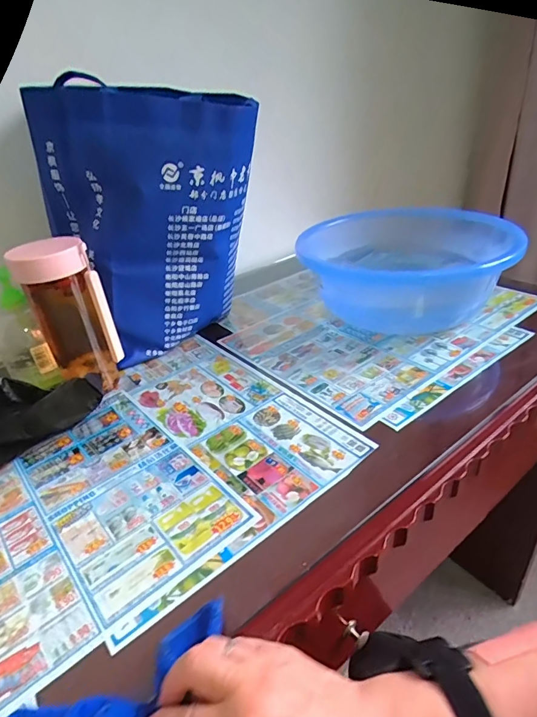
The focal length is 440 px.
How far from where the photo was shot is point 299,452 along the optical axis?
46.2 cm

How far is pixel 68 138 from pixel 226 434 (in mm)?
385

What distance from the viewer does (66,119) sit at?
1.616 feet

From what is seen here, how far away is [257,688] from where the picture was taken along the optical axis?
0.243 meters

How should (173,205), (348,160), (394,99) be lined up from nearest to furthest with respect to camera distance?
1. (173,205)
2. (394,99)
3. (348,160)

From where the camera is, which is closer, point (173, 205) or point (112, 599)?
point (112, 599)

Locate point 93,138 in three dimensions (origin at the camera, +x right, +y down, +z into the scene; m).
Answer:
(-0.198, -0.248, 0.496)

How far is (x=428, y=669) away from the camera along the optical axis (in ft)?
0.865

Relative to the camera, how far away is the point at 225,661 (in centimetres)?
25.9

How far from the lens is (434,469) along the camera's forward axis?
0.431 metres

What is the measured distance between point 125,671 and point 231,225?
0.503m

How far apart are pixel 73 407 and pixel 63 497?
11.1cm

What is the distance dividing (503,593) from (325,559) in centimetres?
91.2

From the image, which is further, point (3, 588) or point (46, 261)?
point (46, 261)

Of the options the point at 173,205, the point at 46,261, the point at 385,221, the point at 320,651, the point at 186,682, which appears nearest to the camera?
the point at 186,682

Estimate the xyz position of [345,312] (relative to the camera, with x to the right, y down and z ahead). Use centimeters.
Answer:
(11.7, -7.0, 66.5)

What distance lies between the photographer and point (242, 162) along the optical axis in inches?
22.16

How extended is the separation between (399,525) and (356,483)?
6.2 cm

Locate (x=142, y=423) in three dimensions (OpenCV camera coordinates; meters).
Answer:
(-0.151, 0.078, 0.527)

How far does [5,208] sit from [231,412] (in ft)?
1.505

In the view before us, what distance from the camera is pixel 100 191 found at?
0.536 metres

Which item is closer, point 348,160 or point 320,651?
point 320,651

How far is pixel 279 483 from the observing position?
427 millimetres
